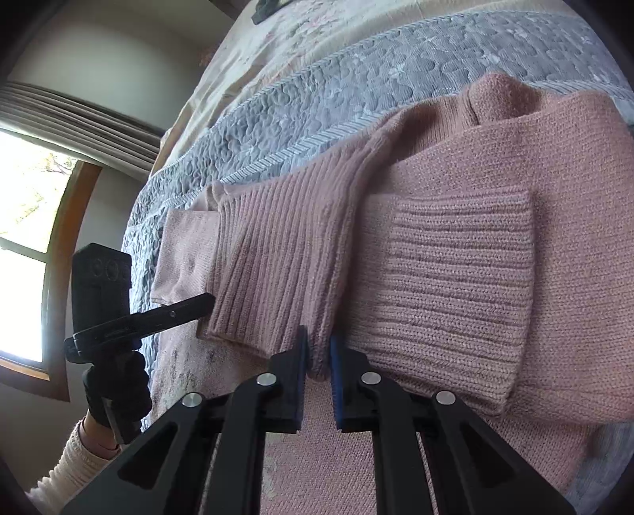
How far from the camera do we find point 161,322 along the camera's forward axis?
0.163m

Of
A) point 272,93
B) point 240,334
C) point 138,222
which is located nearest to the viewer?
point 240,334

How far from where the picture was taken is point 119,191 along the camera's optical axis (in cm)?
99.9

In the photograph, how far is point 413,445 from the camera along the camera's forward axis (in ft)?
0.159

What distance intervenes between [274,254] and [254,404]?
11.3 centimetres

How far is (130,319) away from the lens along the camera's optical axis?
0.144m

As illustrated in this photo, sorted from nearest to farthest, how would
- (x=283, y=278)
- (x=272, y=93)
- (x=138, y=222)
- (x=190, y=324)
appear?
1. (x=283, y=278)
2. (x=190, y=324)
3. (x=272, y=93)
4. (x=138, y=222)

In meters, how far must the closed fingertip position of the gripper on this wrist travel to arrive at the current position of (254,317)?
0.058

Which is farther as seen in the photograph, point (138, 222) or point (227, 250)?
point (138, 222)

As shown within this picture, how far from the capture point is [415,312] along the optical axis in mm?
101

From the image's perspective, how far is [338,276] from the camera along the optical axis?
0.411 feet

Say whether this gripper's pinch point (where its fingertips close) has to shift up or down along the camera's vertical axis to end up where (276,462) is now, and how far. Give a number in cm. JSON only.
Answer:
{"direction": "down", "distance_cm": 10.0}

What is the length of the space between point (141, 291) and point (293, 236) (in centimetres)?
44.1

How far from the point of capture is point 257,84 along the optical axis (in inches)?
12.63

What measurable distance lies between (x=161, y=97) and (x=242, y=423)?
175.7 centimetres

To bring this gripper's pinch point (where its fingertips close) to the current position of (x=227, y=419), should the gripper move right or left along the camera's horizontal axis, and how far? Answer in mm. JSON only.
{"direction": "left", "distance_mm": 28}

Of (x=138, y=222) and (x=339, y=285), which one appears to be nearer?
(x=339, y=285)

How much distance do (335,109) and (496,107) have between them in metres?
0.171

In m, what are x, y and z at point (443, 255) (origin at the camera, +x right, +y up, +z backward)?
(0.056, 0.006, -0.097)

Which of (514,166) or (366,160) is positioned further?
(366,160)

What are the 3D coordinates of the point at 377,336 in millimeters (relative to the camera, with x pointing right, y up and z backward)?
(29, -32, -111)

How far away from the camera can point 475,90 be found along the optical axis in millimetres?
87

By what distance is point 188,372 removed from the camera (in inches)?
9.04

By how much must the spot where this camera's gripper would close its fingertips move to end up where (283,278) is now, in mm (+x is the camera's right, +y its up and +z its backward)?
(-23, 31, -22)

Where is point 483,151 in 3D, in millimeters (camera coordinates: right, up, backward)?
(80, 57, -87)

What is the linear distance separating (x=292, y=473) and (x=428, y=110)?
25.9 cm

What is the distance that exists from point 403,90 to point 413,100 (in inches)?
0.71
